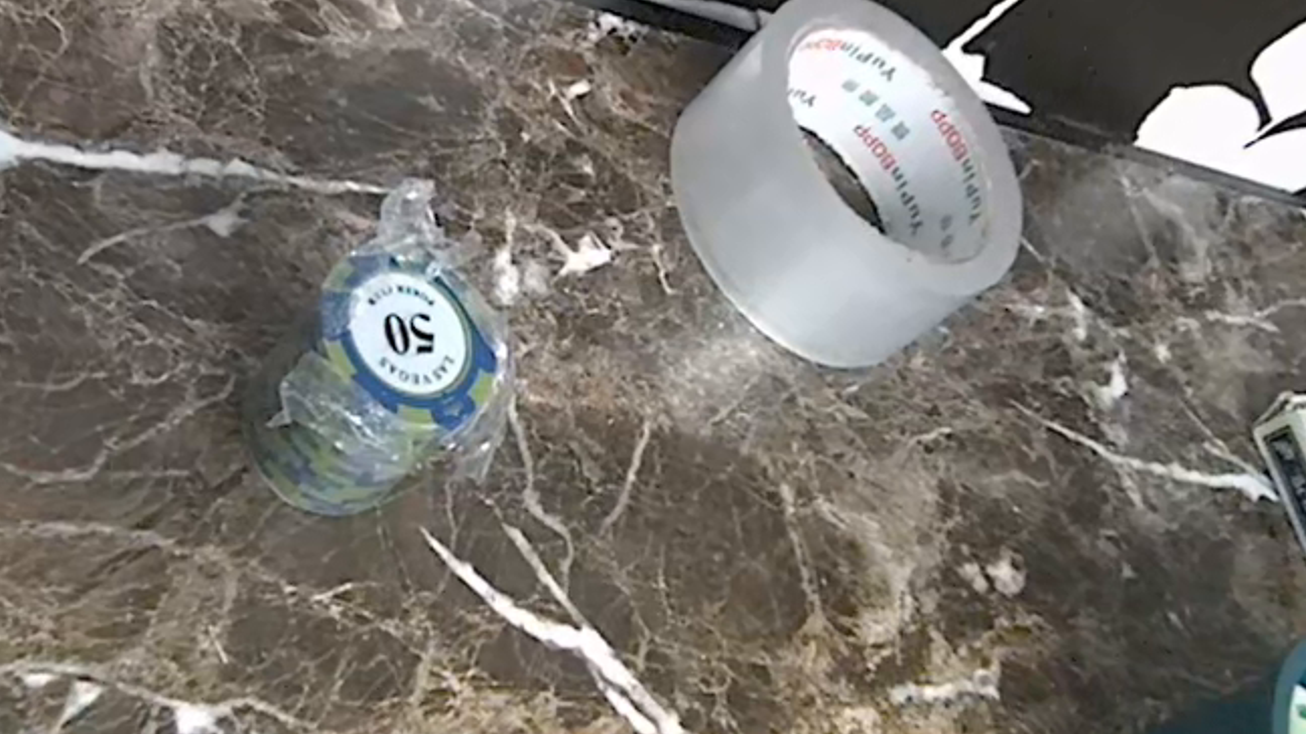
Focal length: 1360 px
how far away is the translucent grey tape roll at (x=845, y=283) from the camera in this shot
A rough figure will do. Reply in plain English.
The distance between the lens and the translucent grey tape roll at (x=845, y=283) is 38 centimetres.
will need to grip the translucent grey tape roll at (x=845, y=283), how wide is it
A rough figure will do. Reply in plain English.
For the translucent grey tape roll at (x=845, y=283), the width is 9 centimetres.
